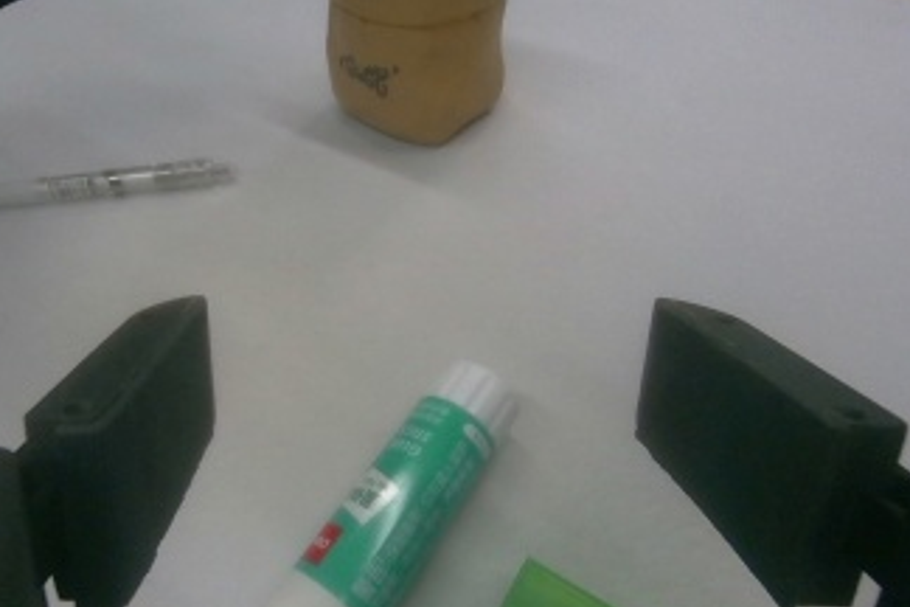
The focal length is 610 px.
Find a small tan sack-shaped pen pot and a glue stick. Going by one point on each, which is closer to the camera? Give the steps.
Small tan sack-shaped pen pot: at (414, 51), depth: about 25.2 cm
Glue stick: at (360, 563), depth: about 13.7 cm
Depths: 13.7 < 25.2
Closer: glue stick
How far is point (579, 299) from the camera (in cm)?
21.4
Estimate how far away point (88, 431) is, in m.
0.063
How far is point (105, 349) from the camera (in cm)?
8.0
